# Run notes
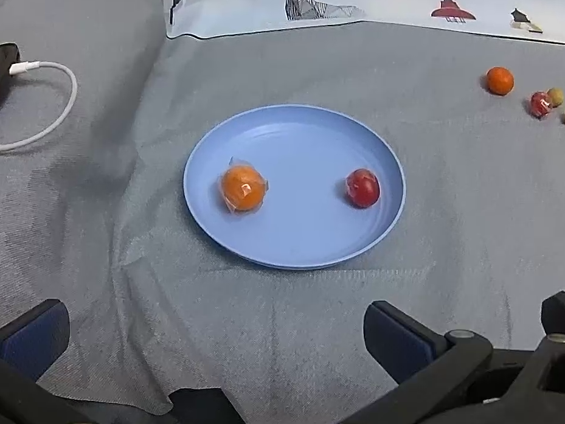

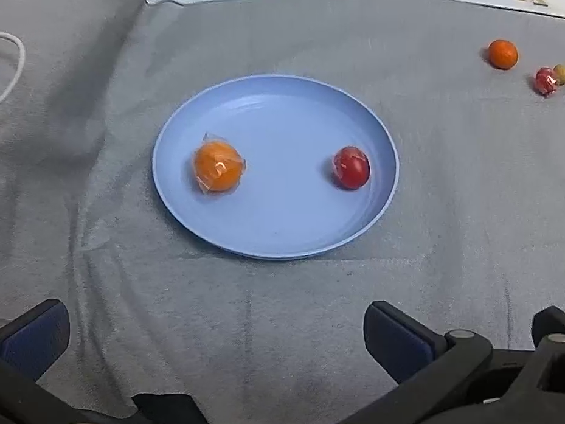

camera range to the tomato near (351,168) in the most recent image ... 0.34 m
